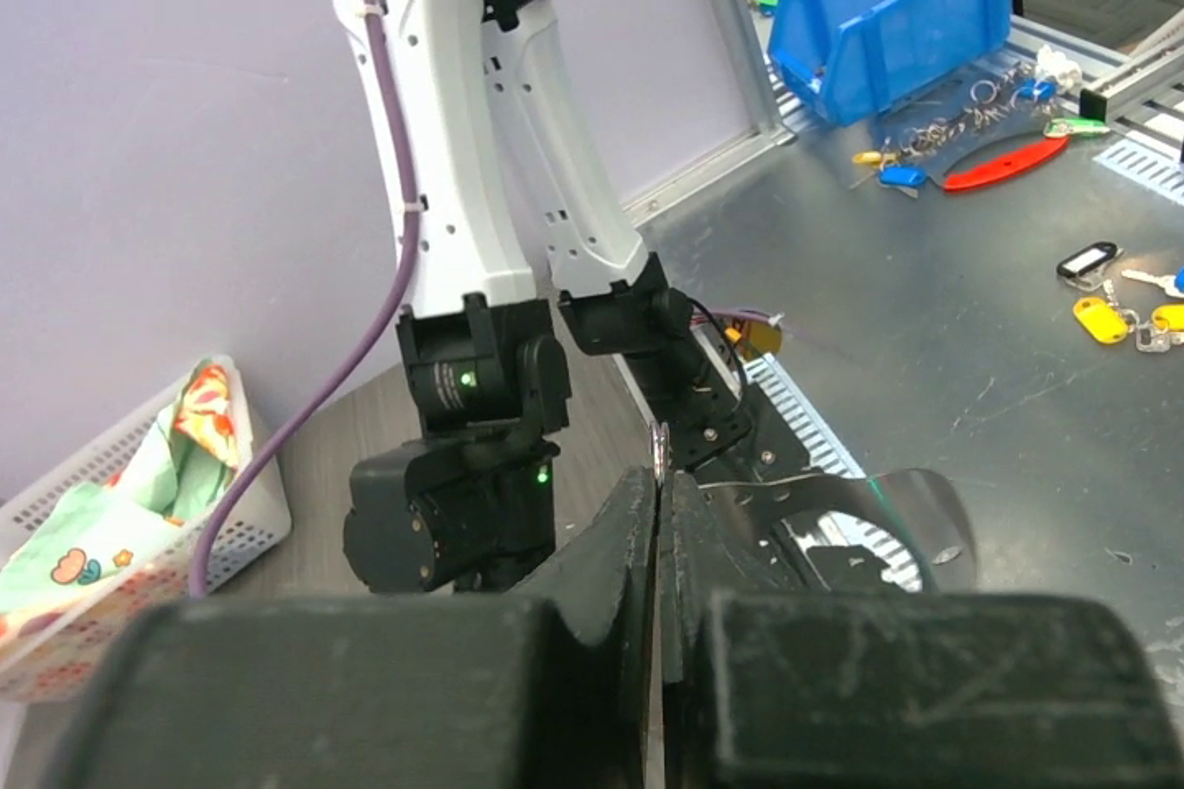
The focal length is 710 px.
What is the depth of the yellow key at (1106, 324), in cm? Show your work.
True span ≈ 4.3 cm
Edge pixels: (1081, 300), (1121, 339)
Span in the image = √((1121 − 1081)² + (339 − 300)²) = 56 px
Distance from the camera = focal length × true span ÷ span in the image = 710 × 4.3 ÷ 56 = 54.5 cm
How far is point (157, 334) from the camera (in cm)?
77.2
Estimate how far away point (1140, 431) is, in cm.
46.9
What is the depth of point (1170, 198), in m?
0.57
